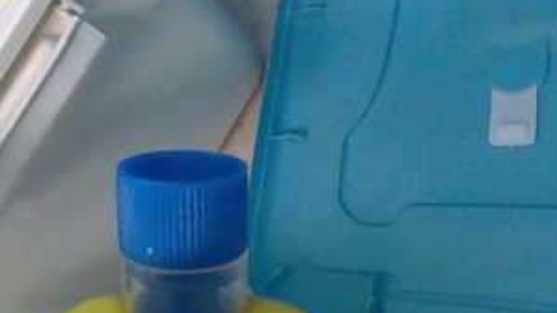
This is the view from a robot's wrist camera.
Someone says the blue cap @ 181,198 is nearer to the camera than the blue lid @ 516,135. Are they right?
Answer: Yes
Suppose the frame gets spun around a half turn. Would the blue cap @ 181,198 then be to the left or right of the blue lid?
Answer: Right
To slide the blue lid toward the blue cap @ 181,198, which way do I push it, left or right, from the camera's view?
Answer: Left
